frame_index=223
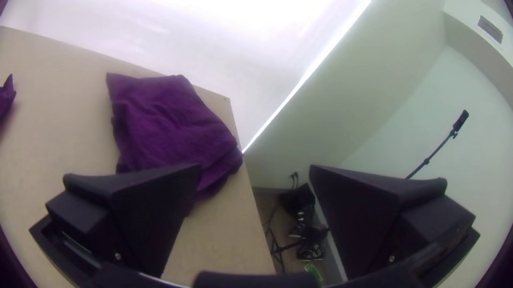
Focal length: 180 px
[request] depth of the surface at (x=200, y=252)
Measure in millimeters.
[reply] 219 mm
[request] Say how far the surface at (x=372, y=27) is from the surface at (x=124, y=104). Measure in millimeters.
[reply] 947 mm
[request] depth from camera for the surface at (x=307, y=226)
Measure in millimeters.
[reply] 1344 mm
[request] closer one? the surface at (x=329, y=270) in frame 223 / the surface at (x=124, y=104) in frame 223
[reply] the surface at (x=124, y=104) in frame 223
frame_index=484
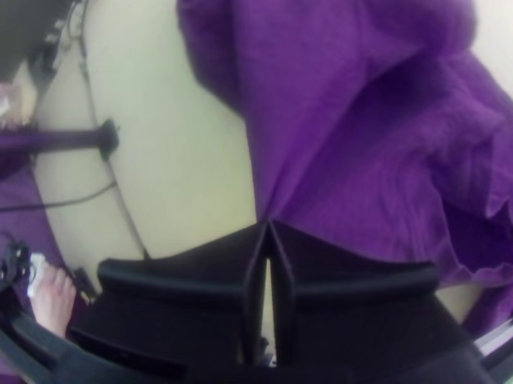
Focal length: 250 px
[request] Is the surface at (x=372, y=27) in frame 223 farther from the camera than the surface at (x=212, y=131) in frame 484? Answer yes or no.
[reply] yes
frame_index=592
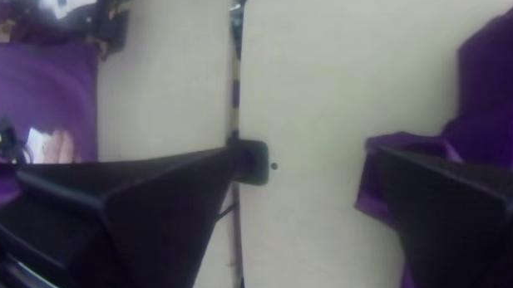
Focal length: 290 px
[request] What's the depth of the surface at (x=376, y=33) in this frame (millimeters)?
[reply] 215 mm
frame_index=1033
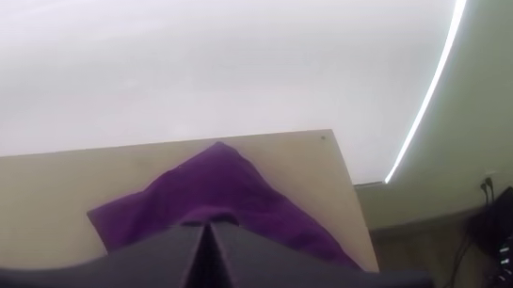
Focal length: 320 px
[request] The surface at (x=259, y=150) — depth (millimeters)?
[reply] 502 mm
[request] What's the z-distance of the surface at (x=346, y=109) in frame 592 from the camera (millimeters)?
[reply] 238 mm
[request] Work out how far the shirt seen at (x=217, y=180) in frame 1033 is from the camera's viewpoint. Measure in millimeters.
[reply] 407 mm
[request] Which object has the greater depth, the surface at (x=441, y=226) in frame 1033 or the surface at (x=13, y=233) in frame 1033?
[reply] the surface at (x=441, y=226) in frame 1033
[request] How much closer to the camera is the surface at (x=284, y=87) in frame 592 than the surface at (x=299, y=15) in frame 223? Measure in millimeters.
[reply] 302 mm
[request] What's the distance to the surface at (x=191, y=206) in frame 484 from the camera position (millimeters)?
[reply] 281 mm
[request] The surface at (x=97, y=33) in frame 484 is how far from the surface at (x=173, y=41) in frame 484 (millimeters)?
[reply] 201 mm
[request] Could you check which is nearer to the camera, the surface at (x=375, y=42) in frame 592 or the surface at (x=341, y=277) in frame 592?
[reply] the surface at (x=375, y=42) in frame 592
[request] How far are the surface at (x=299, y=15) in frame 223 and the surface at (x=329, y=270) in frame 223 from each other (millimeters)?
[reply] 1875 mm
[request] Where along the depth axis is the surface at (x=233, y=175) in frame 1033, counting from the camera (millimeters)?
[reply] 410 mm
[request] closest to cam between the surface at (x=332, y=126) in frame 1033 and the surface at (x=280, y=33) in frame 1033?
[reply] the surface at (x=280, y=33) in frame 1033
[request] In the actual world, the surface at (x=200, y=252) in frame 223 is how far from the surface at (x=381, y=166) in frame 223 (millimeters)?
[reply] 1431 mm
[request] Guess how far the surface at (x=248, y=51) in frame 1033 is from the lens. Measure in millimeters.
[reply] 556 mm
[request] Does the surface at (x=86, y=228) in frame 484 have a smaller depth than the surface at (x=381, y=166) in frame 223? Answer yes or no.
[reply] yes
